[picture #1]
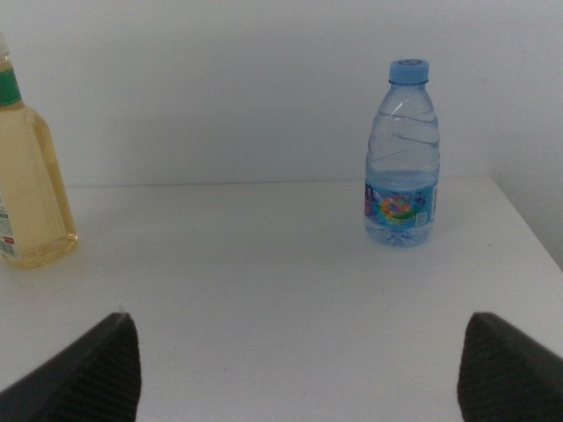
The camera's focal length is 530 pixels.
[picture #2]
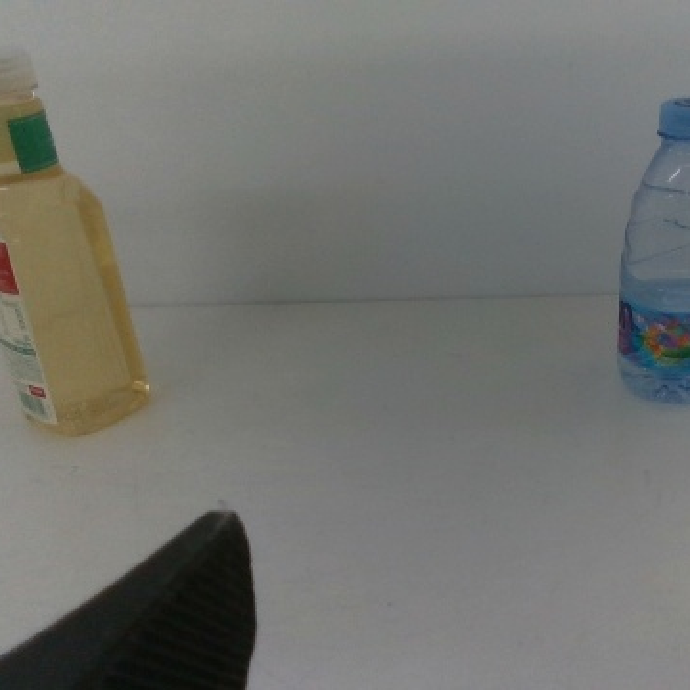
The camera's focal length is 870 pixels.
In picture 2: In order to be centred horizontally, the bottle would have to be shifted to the right.
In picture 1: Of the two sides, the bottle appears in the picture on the left.
